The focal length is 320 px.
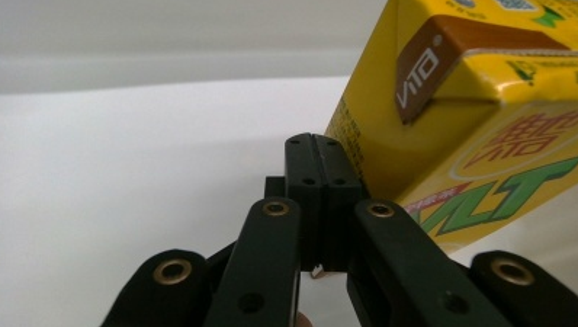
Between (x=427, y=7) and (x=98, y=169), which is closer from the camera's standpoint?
(x=427, y=7)

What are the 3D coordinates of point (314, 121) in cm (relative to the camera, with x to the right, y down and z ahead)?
(1.6, -2.6, 19.3)

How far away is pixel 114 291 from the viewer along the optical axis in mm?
121

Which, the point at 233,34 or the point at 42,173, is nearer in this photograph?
the point at 42,173

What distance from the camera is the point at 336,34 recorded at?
221 mm

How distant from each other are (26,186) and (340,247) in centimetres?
13.9

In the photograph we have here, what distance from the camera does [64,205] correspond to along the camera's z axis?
0.445ft

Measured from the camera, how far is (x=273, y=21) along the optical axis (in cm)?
20.0

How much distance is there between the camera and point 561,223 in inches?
5.76

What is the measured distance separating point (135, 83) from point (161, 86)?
0.57 inches

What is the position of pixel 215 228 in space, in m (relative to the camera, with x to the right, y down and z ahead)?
(-0.033, 0.030, 0.144)

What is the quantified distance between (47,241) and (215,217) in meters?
0.067

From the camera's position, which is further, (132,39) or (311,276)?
(132,39)

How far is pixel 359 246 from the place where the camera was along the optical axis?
7.1 centimetres

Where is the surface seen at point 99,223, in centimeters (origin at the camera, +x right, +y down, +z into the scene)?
(-8.1, 2.6, 13.5)

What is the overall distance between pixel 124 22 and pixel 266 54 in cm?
8.7

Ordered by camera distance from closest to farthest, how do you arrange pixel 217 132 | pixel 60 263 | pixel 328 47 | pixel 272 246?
pixel 272 246
pixel 60 263
pixel 217 132
pixel 328 47

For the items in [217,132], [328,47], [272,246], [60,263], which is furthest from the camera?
[328,47]

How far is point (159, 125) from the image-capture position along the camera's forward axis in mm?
169

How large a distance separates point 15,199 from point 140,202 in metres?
0.049

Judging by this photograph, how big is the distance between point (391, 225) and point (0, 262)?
14.3cm

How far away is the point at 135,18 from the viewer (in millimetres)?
173

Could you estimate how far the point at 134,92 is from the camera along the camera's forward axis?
179mm
